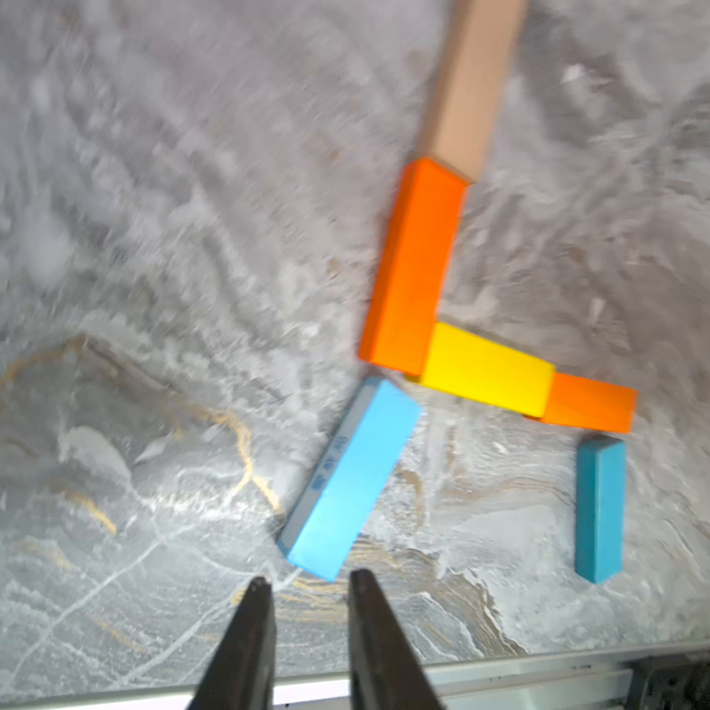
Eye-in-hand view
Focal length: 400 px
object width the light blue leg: 32 millimetres
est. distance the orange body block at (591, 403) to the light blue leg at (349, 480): 168 millimetres
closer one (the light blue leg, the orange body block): The light blue leg
